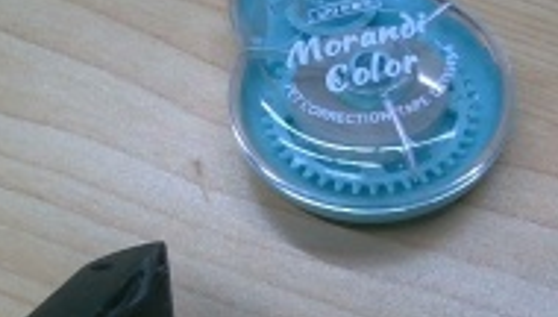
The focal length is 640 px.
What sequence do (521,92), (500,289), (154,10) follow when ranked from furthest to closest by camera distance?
(154,10), (521,92), (500,289)

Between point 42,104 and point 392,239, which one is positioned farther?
point 42,104

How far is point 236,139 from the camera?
5.06 inches

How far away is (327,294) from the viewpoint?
0.107m

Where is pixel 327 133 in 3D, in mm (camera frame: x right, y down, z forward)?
(9, -4, 111)

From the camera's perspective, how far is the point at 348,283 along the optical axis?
0.108 metres

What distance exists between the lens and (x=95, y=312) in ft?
0.230

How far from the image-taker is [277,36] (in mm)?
124

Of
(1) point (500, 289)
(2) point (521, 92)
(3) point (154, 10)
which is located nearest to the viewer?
(1) point (500, 289)

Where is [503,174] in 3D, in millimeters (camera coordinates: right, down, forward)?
(43, 3, 117)

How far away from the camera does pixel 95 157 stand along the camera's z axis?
5.11 inches

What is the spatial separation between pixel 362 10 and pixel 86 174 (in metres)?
0.061

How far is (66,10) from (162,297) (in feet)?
0.306

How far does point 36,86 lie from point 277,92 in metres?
0.056

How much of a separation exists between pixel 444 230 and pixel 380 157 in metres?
0.018

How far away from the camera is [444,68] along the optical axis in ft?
0.376

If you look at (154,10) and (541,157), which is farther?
(154,10)

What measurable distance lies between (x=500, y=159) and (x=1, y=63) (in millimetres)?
106

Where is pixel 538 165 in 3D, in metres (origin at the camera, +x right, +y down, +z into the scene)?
(0.050, 0.001, 0.117)

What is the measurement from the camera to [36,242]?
12.0 centimetres

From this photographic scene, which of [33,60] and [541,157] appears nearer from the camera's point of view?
[541,157]

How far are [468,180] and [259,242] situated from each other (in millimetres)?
38

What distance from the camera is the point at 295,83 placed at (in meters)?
0.116
